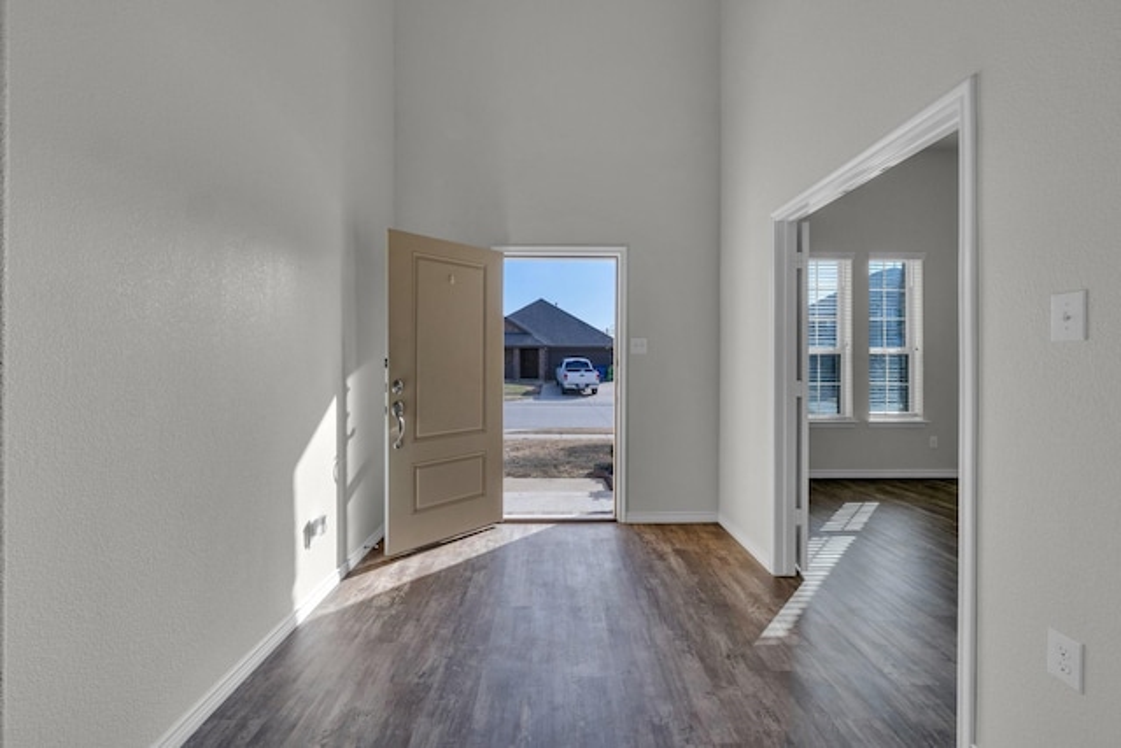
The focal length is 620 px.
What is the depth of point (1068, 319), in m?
1.542
